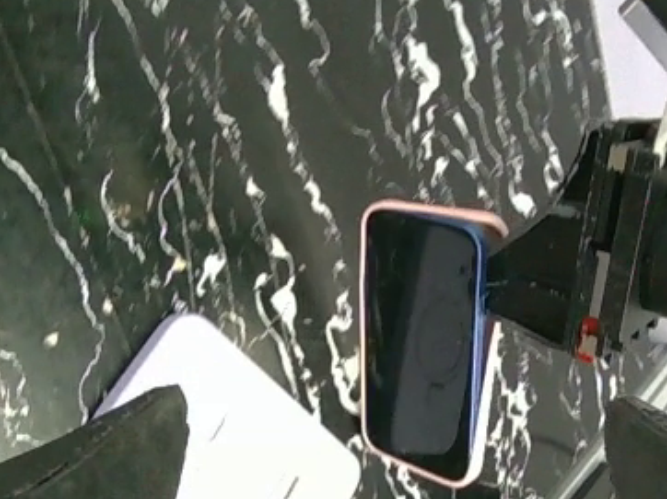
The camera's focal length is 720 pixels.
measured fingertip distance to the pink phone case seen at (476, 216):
21 cm
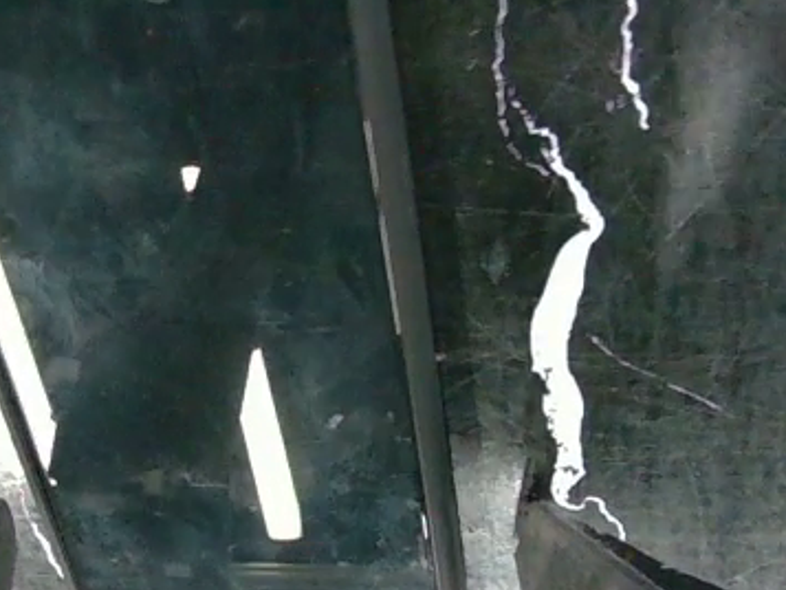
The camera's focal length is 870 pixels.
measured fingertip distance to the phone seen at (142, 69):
8 cm
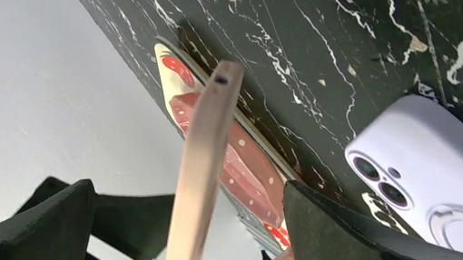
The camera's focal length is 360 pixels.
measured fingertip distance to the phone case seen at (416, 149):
10 cm
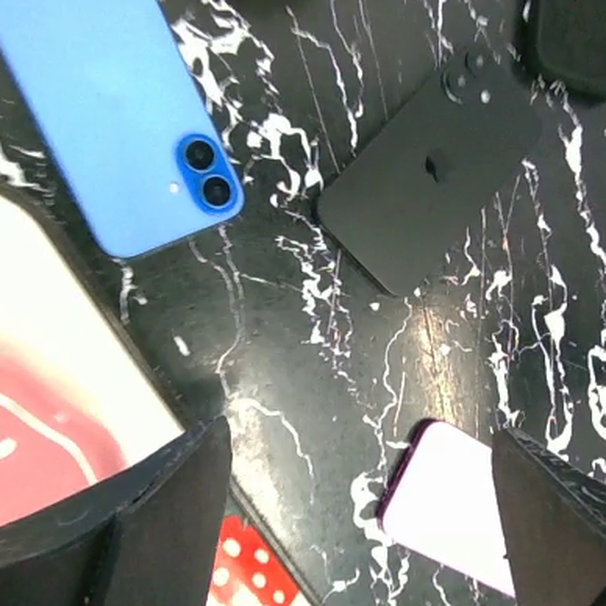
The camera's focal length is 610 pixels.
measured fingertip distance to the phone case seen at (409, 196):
22 cm
